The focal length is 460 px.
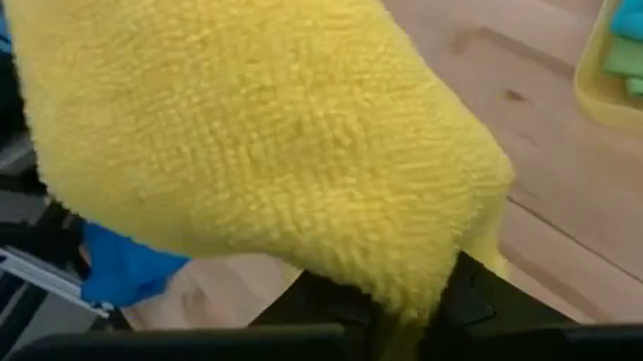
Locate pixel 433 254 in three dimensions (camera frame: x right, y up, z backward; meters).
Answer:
(0.018, -0.012, -0.072)

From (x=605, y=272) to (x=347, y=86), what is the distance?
1.196ft

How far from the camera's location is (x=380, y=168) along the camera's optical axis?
7.3 cm

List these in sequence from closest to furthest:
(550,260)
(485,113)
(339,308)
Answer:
1. (339,308)
2. (550,260)
3. (485,113)

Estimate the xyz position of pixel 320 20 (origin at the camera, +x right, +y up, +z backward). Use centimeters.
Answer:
(0.0, 2.6, -7.4)

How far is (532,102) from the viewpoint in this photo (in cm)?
40.2

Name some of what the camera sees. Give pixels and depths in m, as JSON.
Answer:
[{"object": "yellow towel", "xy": [423, 282], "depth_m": 0.071}]

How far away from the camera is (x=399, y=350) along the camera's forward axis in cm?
7.6

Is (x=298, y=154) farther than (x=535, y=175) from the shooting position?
No

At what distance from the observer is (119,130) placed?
0.07 meters

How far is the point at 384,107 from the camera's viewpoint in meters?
0.07

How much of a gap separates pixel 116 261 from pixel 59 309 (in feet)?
0.45

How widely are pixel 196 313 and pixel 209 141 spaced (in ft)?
1.62

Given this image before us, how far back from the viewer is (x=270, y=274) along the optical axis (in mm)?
494

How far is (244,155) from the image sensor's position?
73 mm

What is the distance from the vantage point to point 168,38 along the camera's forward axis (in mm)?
73

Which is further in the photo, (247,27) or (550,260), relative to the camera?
(550,260)

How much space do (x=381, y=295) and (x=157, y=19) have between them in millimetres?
56
